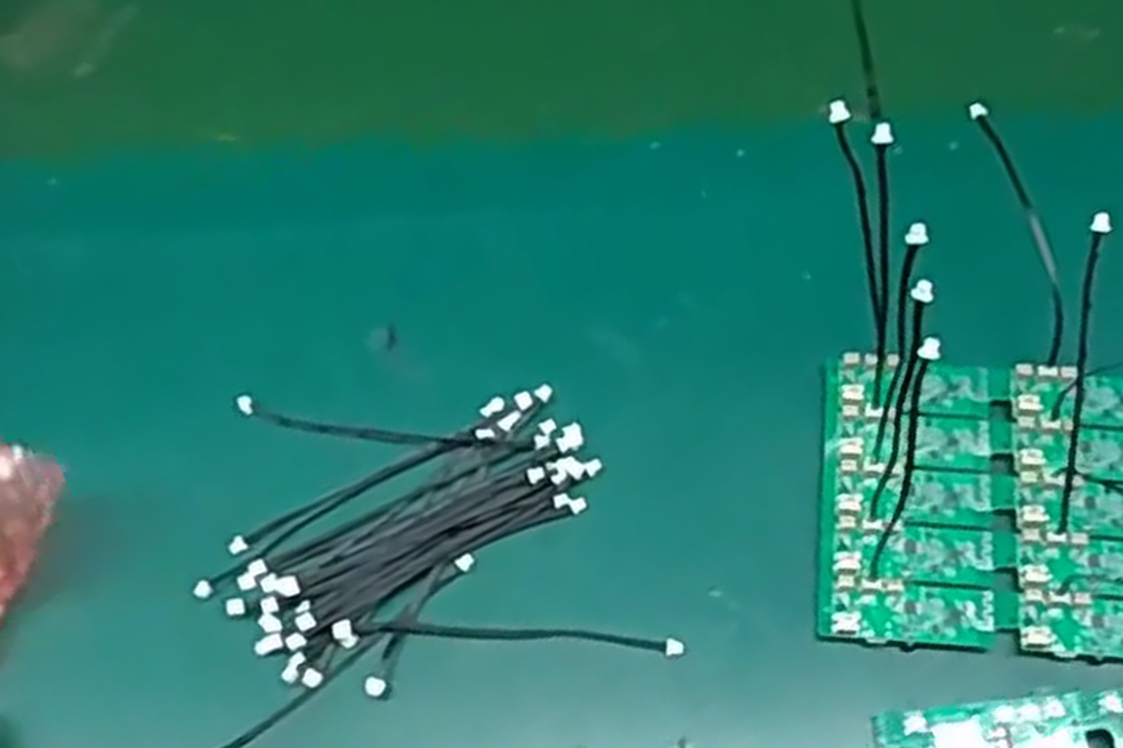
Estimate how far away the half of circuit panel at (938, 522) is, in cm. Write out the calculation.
Opposite edges: (891, 354), (891, 645)
Physical size ~ 11.5 cm
Size in pixels = 645 - 354 = 291 px
Focal length ~ 1190 px
Depth = focal length * physical size / size in pixels = 1190 * 11.5 / 291 = 47.0 cm
